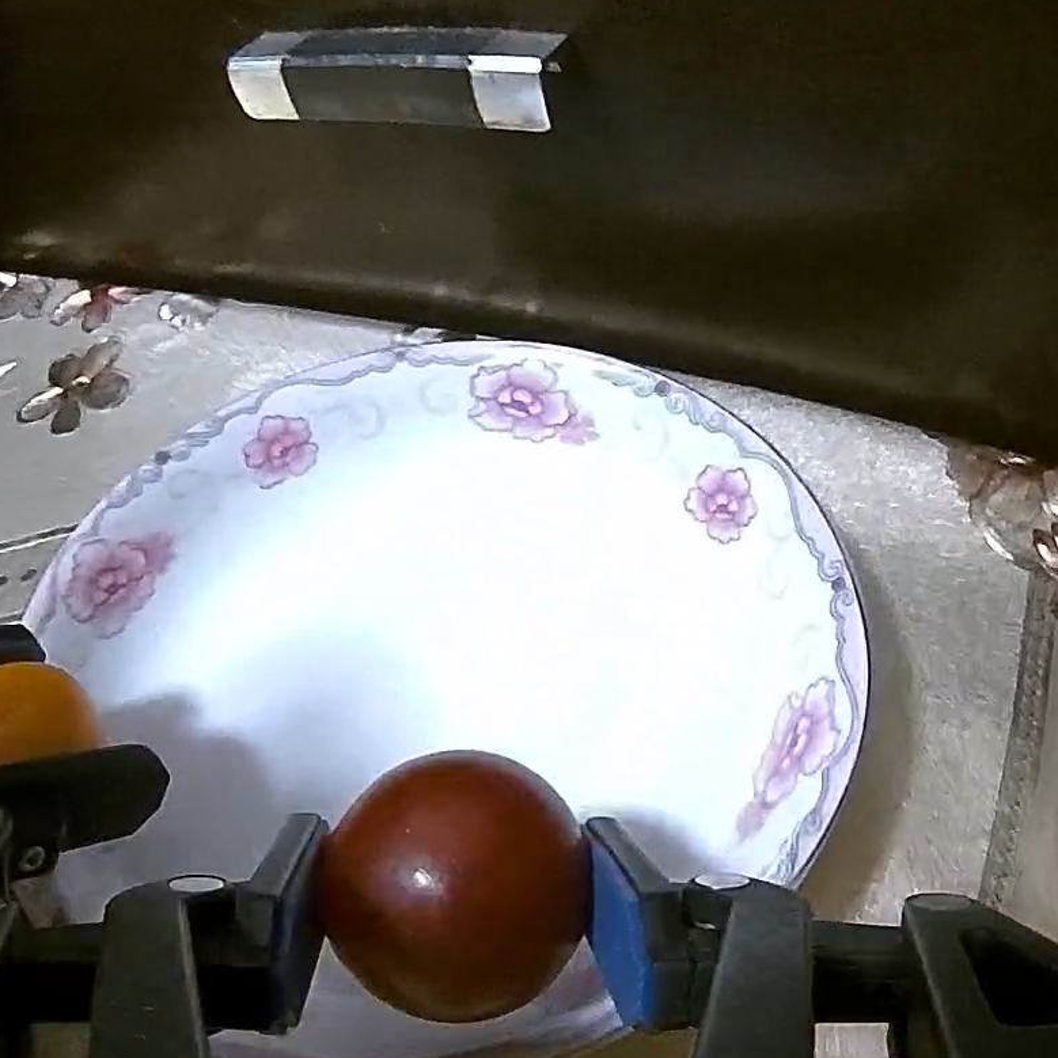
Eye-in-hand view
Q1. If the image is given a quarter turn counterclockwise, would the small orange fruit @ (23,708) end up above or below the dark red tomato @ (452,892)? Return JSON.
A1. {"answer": "below"}

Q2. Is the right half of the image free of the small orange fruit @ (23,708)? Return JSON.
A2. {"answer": "yes"}

